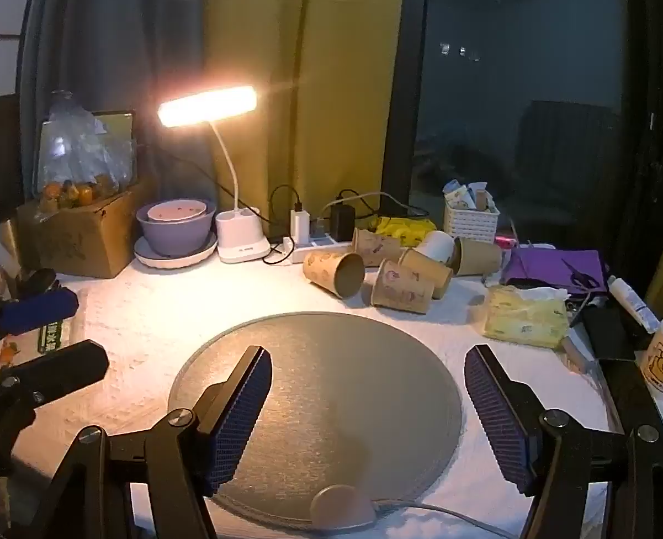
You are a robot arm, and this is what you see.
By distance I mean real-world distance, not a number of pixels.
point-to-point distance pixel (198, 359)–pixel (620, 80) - 55.3 in
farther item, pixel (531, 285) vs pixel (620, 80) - pixel (620, 80)
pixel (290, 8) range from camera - 20.0 in
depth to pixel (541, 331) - 15.0 in
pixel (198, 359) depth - 15.0 in
